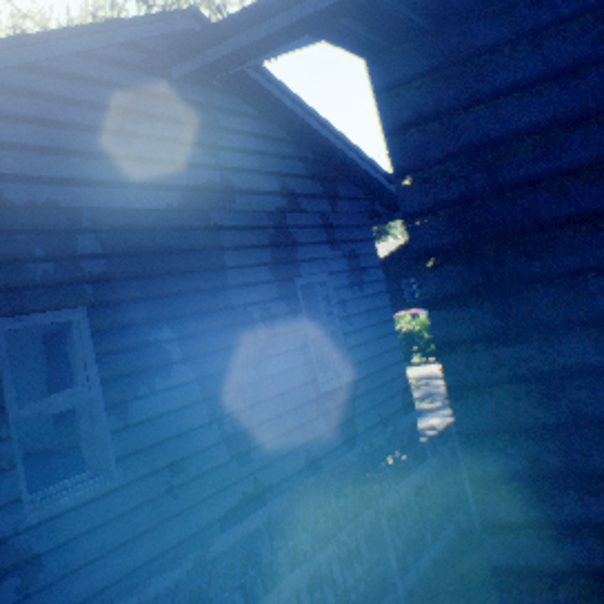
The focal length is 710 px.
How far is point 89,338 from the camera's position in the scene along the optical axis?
6.28m

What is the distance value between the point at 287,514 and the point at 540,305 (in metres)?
5.61

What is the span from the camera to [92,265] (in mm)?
6488

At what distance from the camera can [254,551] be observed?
8000 mm

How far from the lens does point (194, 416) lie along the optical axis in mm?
7398

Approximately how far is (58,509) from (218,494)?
2156 mm

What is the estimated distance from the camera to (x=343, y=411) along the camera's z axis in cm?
1025

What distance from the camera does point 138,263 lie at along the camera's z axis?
23.2 feet

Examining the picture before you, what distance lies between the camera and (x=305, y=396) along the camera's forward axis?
31.0 ft

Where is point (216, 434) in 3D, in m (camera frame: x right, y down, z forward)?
(-0.95, 1.38, 7.67)

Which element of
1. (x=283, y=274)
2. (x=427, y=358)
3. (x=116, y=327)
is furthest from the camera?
(x=427, y=358)

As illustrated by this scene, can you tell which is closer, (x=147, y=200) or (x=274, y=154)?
(x=147, y=200)

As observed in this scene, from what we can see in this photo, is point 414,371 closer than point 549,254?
No

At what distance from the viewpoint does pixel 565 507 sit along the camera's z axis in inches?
157

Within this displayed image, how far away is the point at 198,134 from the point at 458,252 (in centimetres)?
518

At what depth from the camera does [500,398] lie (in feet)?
13.3

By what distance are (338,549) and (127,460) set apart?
203 centimetres

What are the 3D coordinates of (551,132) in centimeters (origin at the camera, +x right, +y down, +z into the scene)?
(126, -89, 379)

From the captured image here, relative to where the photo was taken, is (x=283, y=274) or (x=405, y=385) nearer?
(x=283, y=274)

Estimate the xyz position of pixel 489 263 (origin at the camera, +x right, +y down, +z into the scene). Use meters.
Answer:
(0.99, -0.23, 4.01)

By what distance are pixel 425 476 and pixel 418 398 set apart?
1223 centimetres

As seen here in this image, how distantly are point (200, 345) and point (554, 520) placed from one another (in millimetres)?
4464

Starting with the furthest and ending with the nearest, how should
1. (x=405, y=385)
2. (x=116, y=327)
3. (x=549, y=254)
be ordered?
1. (x=405, y=385)
2. (x=116, y=327)
3. (x=549, y=254)
